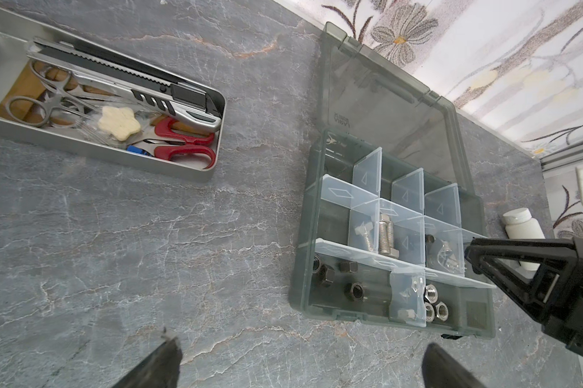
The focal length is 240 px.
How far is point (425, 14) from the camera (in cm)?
39.7
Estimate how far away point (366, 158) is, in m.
0.314
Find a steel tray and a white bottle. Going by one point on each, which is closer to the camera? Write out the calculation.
Steel tray: at (204, 175), depth ≈ 23.1 cm
White bottle: at (523, 226), depth ≈ 45.0 cm
Compare the depths: 23.1 < 45.0
Answer: steel tray
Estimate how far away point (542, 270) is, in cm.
21.5
